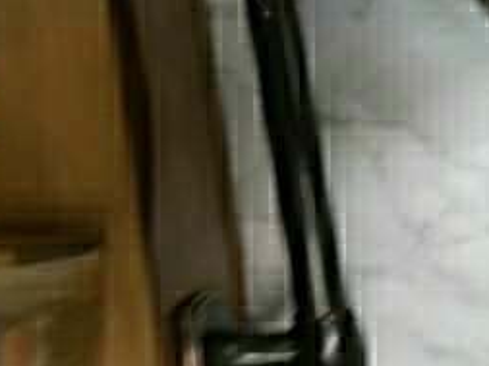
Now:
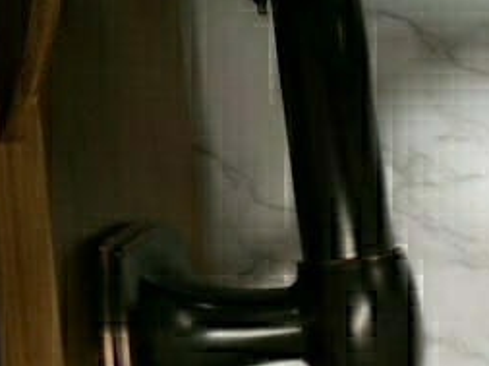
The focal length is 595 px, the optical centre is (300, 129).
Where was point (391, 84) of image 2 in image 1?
[407, 175]
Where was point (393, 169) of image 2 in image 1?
[410, 235]
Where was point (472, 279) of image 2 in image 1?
[469, 312]
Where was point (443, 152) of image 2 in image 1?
[445, 222]
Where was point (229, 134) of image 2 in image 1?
hidden
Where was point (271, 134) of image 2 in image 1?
hidden
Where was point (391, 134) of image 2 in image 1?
[408, 211]
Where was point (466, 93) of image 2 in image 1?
[460, 181]
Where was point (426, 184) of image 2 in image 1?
[434, 246]
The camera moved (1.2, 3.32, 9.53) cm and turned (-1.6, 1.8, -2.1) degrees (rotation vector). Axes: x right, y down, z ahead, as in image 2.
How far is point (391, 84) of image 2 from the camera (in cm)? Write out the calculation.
In image 1: (407, 175)
Lens distortion: small
Without the rotation = (407, 175) rotated by (1.6, -1.8, 2.1) degrees = (386, 162)
Disparity in y = 162 - 84 = 78 px
Pixels from centre = 162 - 129 = 33 px
Depth = (focal length × move down - pixels from centre × move ahead) / disparity = (595 × 3.32 - 33 × 9.53) / 78 = (1975.4 - 314.49) / 78 = 1660.91 / 78 = 21.3 cm
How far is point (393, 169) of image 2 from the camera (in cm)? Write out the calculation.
In image 1: (410, 235)
Lens distortion: small
Without the rotation = (410, 235) rotated by (1.6, -1.8, 2.1) degrees = (387, 221)
Disparity in y = 221 - 169 = 52 px
Pixels from centre = 221 - 129 = 92 px
Depth = (focal length × move down - pixels from centre × move ahead) / disparity = (595 × 3.32 - 92 × 9.53) / 52 = (1975.4 - 876.76) / 52 = 1098.64 / 52 = 21.1 cm
